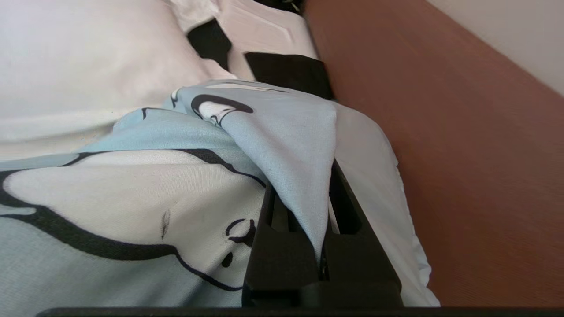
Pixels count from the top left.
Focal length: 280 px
Question: Need to know how much deeper the spot at [102, 123] is than the spot at [543, 153]. A rough figure will do.
Answer: About 24cm

Question: In this picture, how far from the camera is the spot at [369, 85]? A rough figure will do.
Answer: About 66cm

Question: What distance is the spot at [347, 20] from the camera at? A rough figure will do.
Answer: About 86cm

Question: the depth at the spot at [436, 70]? A rough figure will do.
Answer: About 47cm

Question: Along the viewing direction, how far away is the spot at [90, 33]? A rough figure will do.
Answer: About 51cm

Question: Check whether the distance from the camera to the spot at [463, 22] is below 80cm.
Answer: Yes

